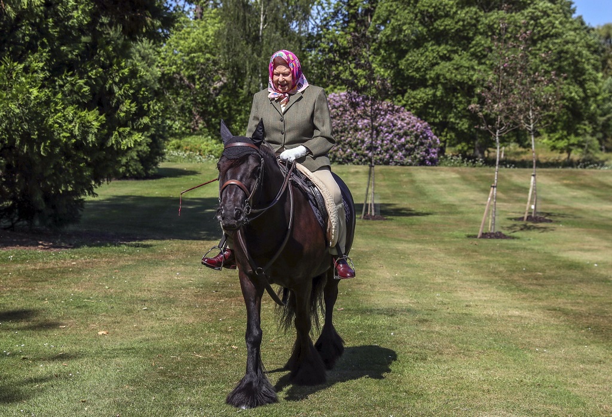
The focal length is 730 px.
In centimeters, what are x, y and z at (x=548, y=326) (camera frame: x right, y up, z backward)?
(410, -200, -1227)

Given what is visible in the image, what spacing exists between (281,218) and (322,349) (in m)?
2.69

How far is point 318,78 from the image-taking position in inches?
2306

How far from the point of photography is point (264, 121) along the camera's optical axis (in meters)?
8.20

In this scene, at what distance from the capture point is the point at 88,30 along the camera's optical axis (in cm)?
2077

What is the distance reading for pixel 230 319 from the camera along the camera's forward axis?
11.4 m

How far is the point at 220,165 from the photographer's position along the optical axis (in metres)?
6.27

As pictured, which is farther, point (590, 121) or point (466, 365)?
point (590, 121)

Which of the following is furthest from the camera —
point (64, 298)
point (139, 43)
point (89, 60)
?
point (139, 43)

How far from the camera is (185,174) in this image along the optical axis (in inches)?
1881

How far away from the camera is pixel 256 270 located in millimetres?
6980

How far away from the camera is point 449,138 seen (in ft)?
213

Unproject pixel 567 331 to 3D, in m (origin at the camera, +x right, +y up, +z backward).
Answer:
(4.31, -2.03, -11.97)

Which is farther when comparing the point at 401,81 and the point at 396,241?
the point at 401,81

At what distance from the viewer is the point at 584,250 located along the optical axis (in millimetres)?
22906

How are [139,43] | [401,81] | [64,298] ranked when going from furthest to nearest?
[401,81]
[139,43]
[64,298]

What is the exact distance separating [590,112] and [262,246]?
198 feet

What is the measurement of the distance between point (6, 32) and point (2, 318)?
10.3 metres

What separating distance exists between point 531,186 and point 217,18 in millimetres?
43060

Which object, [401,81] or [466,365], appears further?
[401,81]

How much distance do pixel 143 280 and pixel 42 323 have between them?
3.96 metres

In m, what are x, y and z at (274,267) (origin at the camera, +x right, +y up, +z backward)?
(-0.32, -0.59, -7.29)

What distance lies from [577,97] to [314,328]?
5154 centimetres
